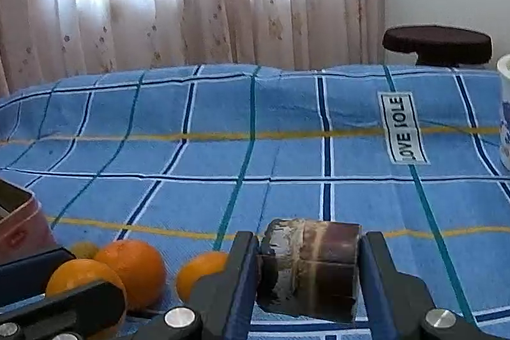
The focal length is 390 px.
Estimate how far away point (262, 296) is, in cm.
11.4
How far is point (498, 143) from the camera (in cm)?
37.1
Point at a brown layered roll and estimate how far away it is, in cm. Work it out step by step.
Location: (306, 259)
Edges: (304, 315), (313, 219)
Span in pixels = √((313 - 304)² + (315 - 219)²) = 96 px
Actual span ≈ 3.0 cm
Depth = focal length × actual span / span in pixels = 390 × 3.0 / 96 = 12.2 cm
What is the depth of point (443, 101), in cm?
39.5
